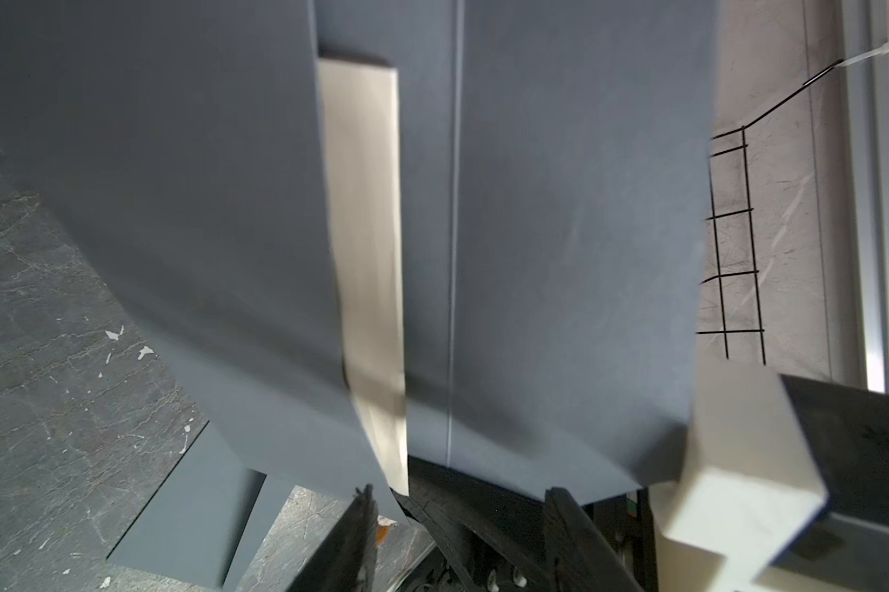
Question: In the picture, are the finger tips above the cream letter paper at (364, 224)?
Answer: no

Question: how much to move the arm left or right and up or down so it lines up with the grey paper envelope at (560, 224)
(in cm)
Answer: 1.5 right and 7.4 up

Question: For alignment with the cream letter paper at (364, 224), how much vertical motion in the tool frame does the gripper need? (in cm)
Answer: 7.1 up

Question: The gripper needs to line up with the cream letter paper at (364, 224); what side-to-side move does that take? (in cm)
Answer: 1.8 left

